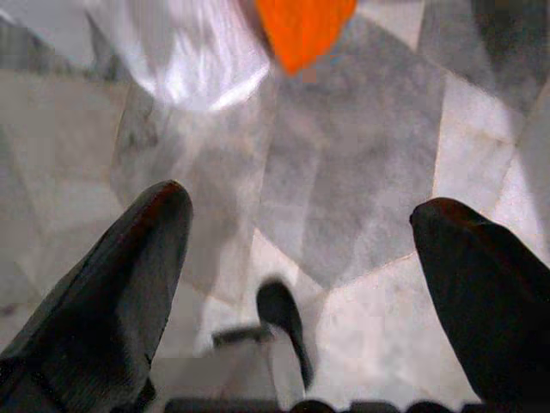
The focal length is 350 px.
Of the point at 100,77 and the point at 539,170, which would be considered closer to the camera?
the point at 539,170

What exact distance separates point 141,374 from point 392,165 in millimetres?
619

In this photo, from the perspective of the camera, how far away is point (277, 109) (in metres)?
0.66

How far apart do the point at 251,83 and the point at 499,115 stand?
0.46 m

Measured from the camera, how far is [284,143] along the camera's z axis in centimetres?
65.4

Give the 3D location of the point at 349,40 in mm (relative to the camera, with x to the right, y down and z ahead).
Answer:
(142, -308, 662)

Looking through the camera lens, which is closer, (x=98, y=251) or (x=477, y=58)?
(x=98, y=251)

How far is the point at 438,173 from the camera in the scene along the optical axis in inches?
24.64

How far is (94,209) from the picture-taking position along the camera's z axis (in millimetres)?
683

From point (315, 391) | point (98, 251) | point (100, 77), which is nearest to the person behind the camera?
point (98, 251)

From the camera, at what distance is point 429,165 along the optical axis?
2.061 ft

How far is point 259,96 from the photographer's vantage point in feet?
2.19

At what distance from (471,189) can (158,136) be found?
59.4 centimetres

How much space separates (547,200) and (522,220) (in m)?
0.06

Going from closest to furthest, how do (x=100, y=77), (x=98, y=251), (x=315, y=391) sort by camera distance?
(x=98, y=251) → (x=315, y=391) → (x=100, y=77)

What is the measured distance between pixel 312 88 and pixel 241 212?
27.0cm

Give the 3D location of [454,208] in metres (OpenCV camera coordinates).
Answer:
(0.046, 0.002, 0.089)

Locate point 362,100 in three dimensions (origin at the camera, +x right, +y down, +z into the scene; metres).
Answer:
(0.163, -0.190, 0.648)

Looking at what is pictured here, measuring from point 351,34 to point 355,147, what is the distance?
0.22 metres

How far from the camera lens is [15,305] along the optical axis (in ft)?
2.23

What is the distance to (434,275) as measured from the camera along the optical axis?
9.2cm

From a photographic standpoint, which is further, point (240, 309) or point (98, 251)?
point (240, 309)

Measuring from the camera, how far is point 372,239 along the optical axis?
62.5cm
